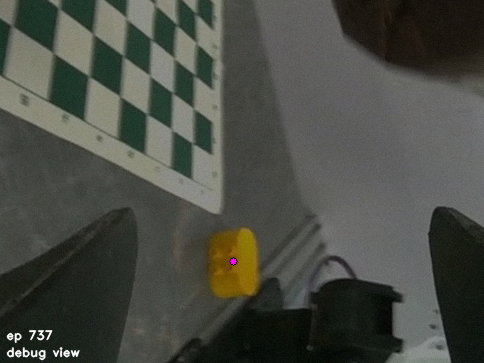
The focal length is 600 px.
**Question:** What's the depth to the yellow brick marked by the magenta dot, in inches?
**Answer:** 21.7in

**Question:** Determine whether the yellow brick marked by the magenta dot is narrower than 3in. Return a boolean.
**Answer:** true

